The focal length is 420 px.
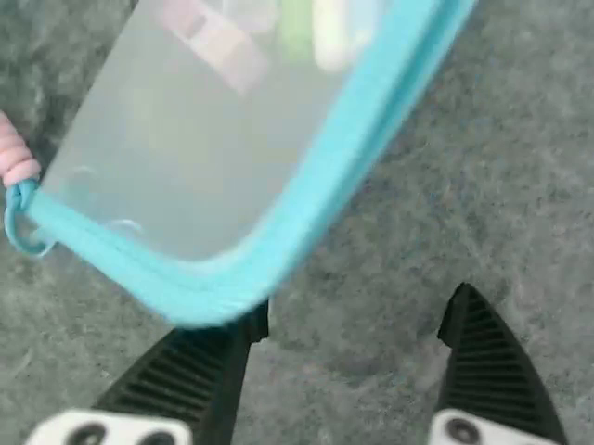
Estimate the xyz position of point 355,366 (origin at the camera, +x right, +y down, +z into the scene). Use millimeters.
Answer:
(23, 67, 196)

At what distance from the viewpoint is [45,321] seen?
172mm

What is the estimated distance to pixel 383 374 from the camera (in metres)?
0.198

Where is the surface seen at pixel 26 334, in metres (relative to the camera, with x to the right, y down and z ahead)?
(-0.114, 0.045, 0.170)

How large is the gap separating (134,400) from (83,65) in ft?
0.501

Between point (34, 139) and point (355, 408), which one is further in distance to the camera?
point (355, 408)

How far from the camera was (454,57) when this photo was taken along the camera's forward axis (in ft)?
0.692

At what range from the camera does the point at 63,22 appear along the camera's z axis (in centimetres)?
17.6

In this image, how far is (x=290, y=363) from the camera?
19.0 cm

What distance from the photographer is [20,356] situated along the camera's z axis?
17.0 cm

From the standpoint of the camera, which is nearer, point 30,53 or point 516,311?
point 30,53

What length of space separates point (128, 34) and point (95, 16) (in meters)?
0.016

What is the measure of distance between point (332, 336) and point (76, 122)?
0.475ft

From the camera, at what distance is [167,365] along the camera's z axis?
0.090 meters

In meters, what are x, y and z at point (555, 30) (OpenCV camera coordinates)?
(0.134, -0.104, 0.225)

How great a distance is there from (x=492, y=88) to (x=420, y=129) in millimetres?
46

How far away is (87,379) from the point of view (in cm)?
17.4

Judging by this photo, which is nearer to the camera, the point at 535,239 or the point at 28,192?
the point at 28,192

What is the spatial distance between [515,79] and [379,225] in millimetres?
107

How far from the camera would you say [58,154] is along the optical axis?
0.569 ft

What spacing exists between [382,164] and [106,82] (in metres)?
0.127
